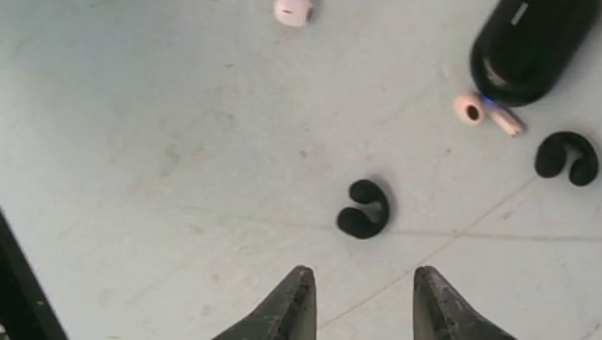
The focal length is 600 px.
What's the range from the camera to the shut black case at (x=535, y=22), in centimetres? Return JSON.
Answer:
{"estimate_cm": 23.8}
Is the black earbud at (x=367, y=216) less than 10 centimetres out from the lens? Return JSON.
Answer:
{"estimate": false}
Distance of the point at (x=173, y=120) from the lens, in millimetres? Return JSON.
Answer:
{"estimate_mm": 322}
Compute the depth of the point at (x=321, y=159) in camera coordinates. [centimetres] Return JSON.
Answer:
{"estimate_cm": 29.1}
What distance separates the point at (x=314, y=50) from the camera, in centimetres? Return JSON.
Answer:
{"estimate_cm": 29.7}
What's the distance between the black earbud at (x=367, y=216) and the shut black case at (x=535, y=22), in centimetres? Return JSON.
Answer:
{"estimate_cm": 11.0}
